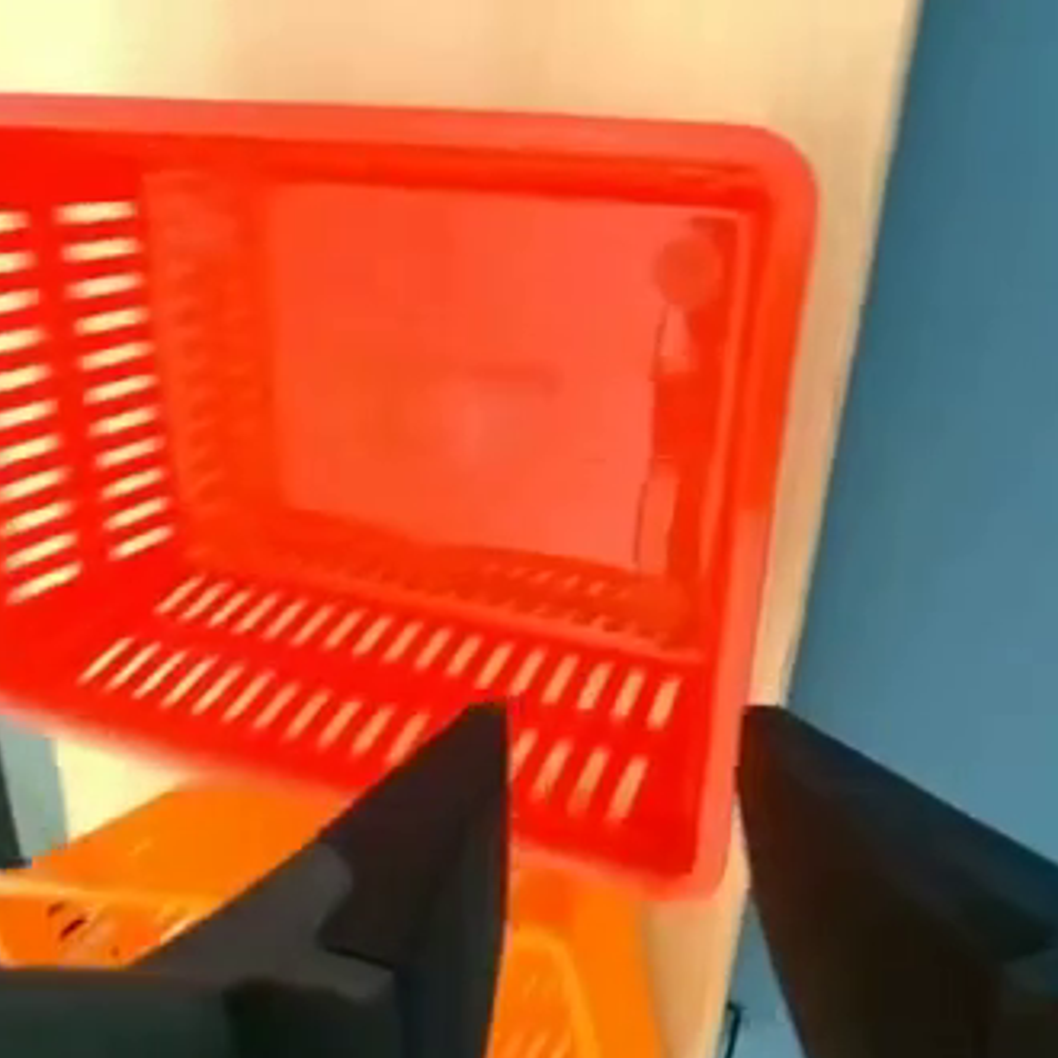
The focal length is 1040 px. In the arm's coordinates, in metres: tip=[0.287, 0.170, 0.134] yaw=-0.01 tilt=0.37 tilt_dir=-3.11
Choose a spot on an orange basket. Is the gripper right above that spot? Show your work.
Orange basket: pixel (344, 360)
Going straight down, the gripper lands at: (726, 590)
Offset right in the image ≈ -0.094 m
Offset up in the image ≈ 0.022 m
Image right, in the arm's axes = (cos(yaw), sin(yaw)) = (cos(-0.01), sin(-0.01)) = (1.000, -0.010)
Image up, in the arm's axes = (-sin(yaw), cos(yaw)) = (0.010, 1.000)
Move = offset right · image right + offset up · image up = -0.094 · (1.000, -0.010) + 0.022 · (0.010, 1.000) = (-0.094, 0.023) m
Goal = tip + move = (0.287, 0.170) + (-0.094, 0.023) = (0.193, 0.193) m
Distance to move = √((-0.094)² + 0.023²) = 0.097 m
Lined up (within 0.02 m)? 0.097 ≥ 0.02, so no
